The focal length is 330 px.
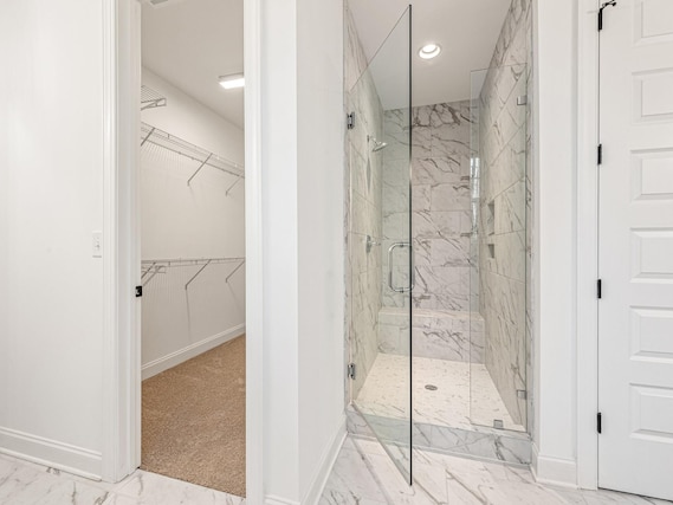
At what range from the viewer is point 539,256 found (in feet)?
5.31

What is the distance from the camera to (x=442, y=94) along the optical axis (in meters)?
3.43

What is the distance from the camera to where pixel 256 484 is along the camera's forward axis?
135 cm

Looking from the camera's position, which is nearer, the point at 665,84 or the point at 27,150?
the point at 665,84

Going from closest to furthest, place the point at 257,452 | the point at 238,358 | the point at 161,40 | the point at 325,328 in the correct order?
1. the point at 257,452
2. the point at 325,328
3. the point at 161,40
4. the point at 238,358

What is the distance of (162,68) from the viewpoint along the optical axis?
9.57 ft

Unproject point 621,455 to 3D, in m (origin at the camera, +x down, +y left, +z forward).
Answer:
(0.93, -1.30, 1.51)

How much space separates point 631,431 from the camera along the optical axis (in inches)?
59.0

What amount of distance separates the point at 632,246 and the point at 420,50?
81.6 inches

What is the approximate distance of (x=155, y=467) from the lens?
1.69 meters

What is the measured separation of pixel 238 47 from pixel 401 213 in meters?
2.00

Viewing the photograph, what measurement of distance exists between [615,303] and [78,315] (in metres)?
2.54

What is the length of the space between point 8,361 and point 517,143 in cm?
308

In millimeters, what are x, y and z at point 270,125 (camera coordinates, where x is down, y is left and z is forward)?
(-518, 272, 1367)

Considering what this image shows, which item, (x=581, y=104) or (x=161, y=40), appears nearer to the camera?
(x=581, y=104)

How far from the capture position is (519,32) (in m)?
1.96

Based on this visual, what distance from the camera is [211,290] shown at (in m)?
3.79

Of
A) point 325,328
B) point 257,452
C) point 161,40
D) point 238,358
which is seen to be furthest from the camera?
point 238,358

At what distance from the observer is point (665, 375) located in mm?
1459

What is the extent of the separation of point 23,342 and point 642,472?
3.10 metres

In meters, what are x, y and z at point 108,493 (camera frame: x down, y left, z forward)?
(1.09, 1.03, 1.51)

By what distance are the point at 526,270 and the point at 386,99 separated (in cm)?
120
